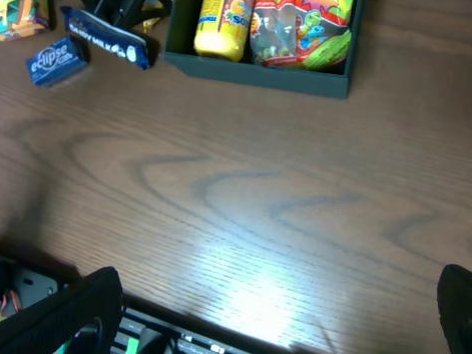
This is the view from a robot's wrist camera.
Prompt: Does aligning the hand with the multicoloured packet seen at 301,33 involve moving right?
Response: yes

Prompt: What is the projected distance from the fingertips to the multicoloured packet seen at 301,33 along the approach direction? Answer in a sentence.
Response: Looking down the gripper's axis, the fingertips are behind the multicoloured packet seen at 301,33 by 31.9cm.

